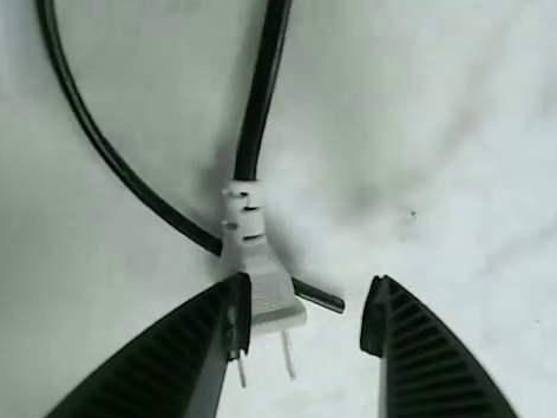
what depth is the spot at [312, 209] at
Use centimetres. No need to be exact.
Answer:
Its depth is about 14 centimetres.
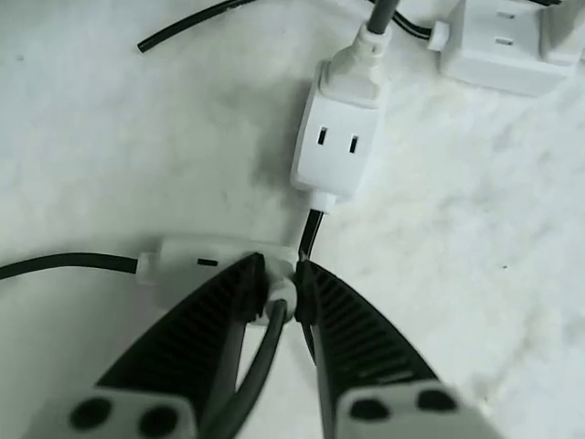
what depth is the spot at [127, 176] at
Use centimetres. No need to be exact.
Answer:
Its depth is about 17 centimetres.
